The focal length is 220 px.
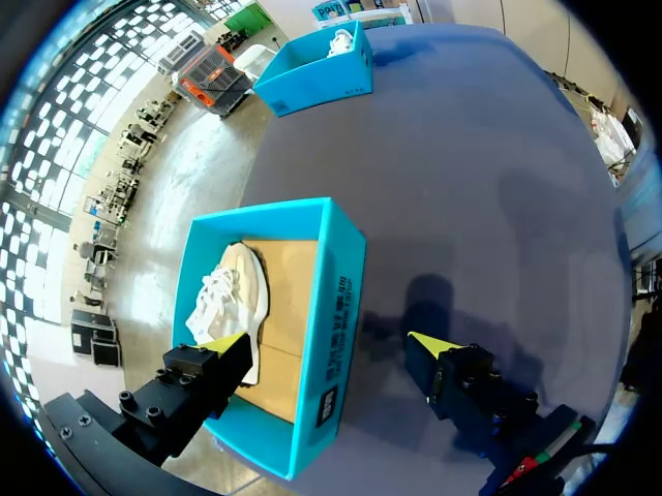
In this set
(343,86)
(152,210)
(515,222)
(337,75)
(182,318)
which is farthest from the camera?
(152,210)

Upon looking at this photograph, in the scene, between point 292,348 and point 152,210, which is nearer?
point 292,348

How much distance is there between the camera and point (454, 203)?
312mm

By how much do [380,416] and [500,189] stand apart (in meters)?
0.426

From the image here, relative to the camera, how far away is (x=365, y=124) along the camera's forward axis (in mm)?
430

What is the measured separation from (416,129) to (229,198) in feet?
6.200

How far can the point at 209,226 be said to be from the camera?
387 mm

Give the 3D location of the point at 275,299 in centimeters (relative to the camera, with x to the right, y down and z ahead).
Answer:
(-10.1, 8.6, 39.6)

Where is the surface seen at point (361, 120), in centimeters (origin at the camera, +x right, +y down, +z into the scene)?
(7.5, -30.9, 43.8)

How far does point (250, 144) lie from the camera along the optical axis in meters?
2.001

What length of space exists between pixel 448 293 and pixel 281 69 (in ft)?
2.681

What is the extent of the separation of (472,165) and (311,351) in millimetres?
391

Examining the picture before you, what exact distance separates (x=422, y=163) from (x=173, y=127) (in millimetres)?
7042

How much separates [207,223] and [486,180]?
51.7 cm

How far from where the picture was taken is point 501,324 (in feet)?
0.772

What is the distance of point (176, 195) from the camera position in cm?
254.9

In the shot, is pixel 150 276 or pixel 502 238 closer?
pixel 502 238

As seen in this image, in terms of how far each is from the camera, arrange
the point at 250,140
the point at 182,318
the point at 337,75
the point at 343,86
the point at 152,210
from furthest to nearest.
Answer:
1. the point at 152,210
2. the point at 250,140
3. the point at 343,86
4. the point at 337,75
5. the point at 182,318

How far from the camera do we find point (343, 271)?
275 millimetres

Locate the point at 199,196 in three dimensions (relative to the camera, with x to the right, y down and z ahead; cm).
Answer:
(-152.7, -66.0, 218.1)

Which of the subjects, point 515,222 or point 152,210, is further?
point 152,210

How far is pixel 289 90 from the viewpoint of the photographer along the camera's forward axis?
0.467 metres

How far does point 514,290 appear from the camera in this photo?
238mm
